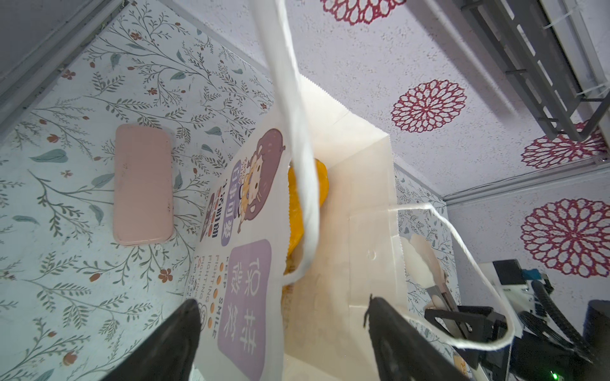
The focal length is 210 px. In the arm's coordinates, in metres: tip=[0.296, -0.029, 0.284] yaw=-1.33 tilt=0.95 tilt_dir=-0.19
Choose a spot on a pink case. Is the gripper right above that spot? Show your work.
Pink case: pixel (143, 146)
Where the gripper would land: (215, 294)
Offset right in the picture ~ -0.096 m
Offset up in the picture ~ 0.184 m
Picture right, in the arm's axes = (cos(yaw), sin(yaw)) = (cos(-1.33), sin(-1.33)) = (0.238, -0.971)
Picture up, in the arm's axes = (-sin(yaw), cos(yaw)) = (0.971, 0.238)
Move = offset right * picture right + offset up * picture up = -0.096 * (0.238, -0.971) + 0.184 * (0.971, 0.238) = (0.156, 0.137) m
Goal = tip + move = (0.296, -0.029) + (0.156, 0.137) = (0.452, 0.108) m
Length of the move = sqrt(0.156**2 + 0.137**2) = 0.208 m
Lined up (within 0.02 m)? 0.208 >= 0.02, so no
